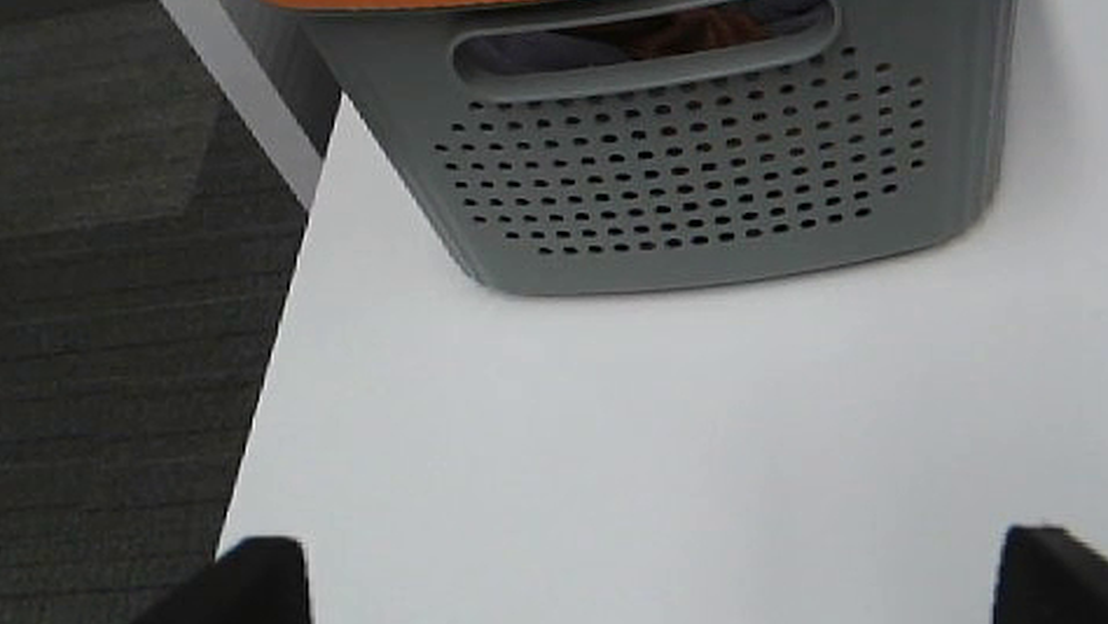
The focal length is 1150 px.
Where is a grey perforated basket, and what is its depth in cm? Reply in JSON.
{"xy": [835, 141], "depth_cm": 39.6}
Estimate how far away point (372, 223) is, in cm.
53.4
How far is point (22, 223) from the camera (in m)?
1.689
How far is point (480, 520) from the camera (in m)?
0.431
